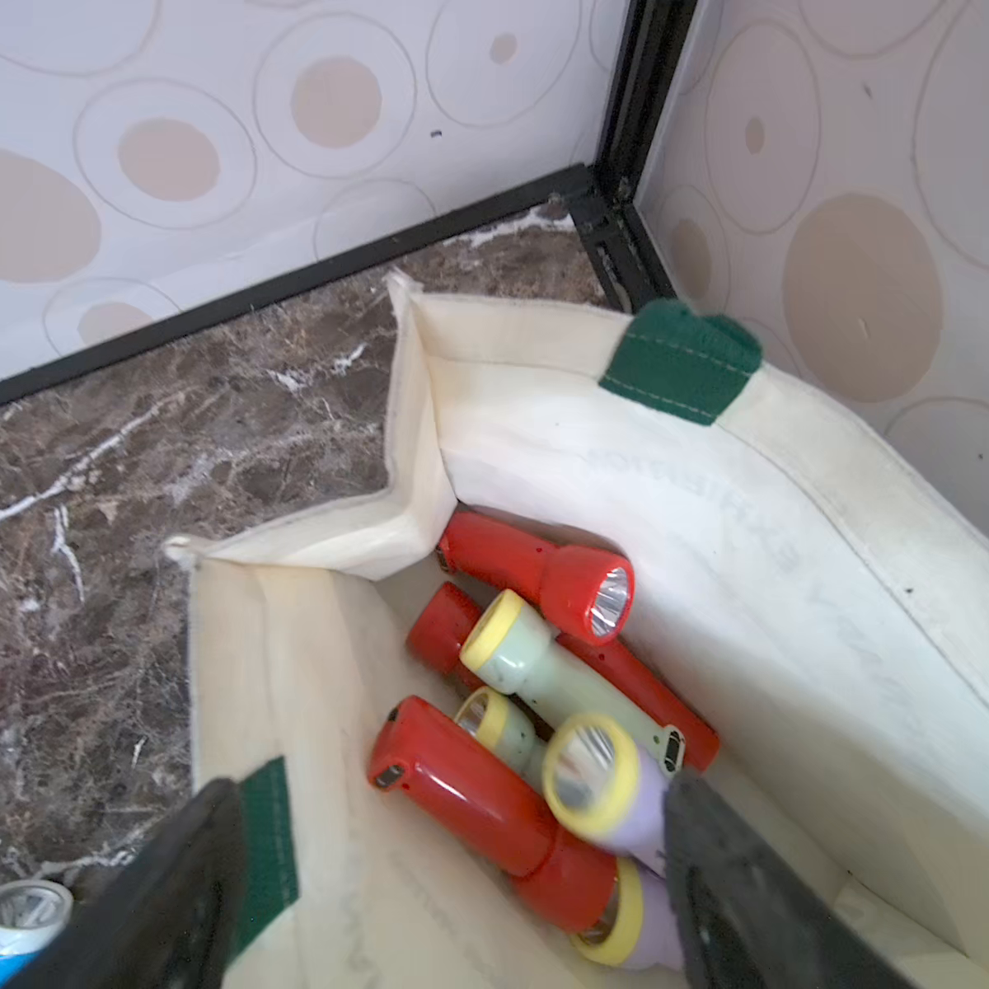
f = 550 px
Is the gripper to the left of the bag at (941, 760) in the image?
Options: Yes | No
Yes
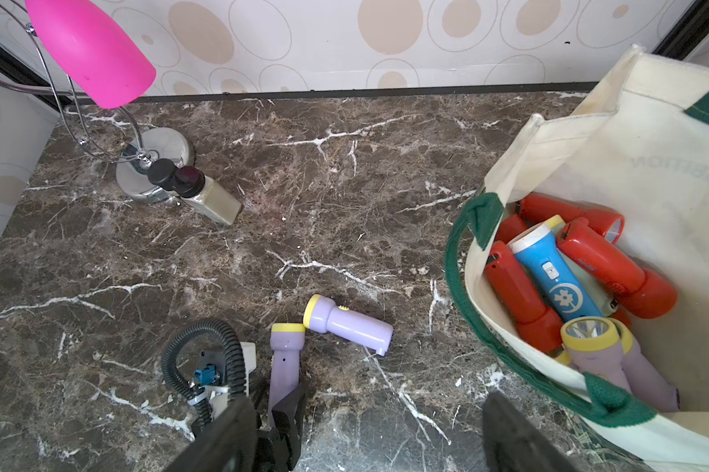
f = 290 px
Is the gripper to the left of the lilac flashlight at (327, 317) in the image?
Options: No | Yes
No
